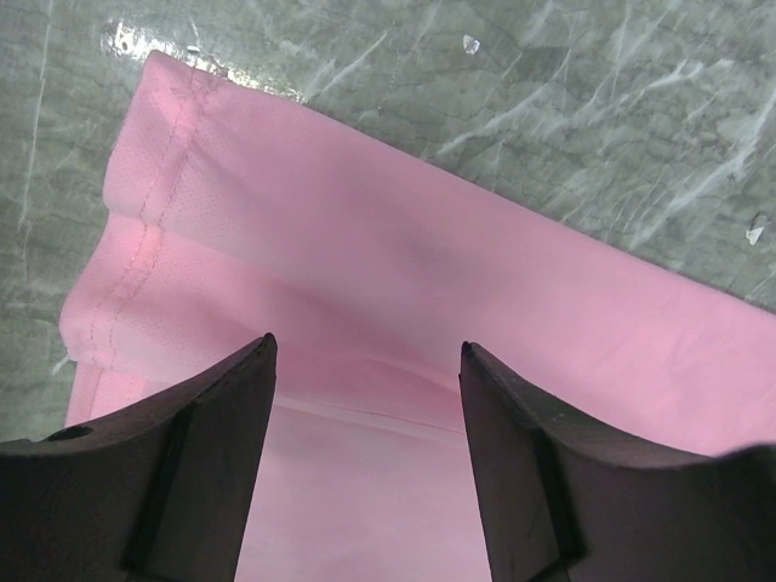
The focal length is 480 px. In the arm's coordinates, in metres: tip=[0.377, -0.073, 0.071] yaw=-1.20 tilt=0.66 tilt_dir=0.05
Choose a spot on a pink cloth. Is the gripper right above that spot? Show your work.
Pink cloth: pixel (262, 217)
Where the gripper would land: (341, 302)
Gap right in the picture ≈ -0.031 m
Gap up in the picture ≈ 0.037 m
Picture right, in the arm's axes = (cos(yaw), sin(yaw)) = (cos(-1.20), sin(-1.20)) = (0.362, -0.932)
Picture up, in the arm's axes = (-sin(yaw), cos(yaw)) = (0.932, 0.362)
Move = gap right * picture right + gap up * picture up = -0.031 * (0.362, -0.932) + 0.037 * (0.932, 0.362) = (0.023, 0.042) m
Target = tip + move = (0.377, -0.073) + (0.023, 0.042) = (0.400, -0.031) m
Length of the move = sqrt(0.023^2 + 0.042^2) = 0.048 m
Lined up (within 0.02 m)? 0.048 >= 0.02, so no
